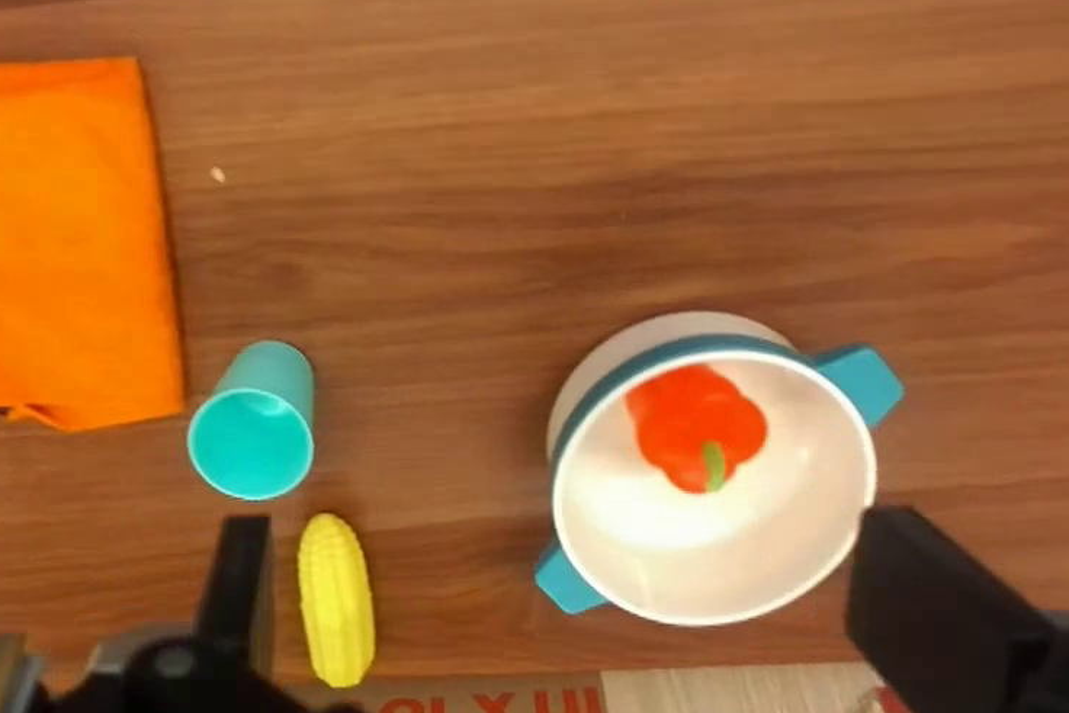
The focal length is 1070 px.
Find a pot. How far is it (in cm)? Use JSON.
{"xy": [754, 561], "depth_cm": 48.7}
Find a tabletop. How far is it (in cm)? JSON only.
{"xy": [464, 131], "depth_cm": 43.7}
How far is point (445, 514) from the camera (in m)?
0.523
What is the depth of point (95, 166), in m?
0.433
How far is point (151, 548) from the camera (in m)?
0.541
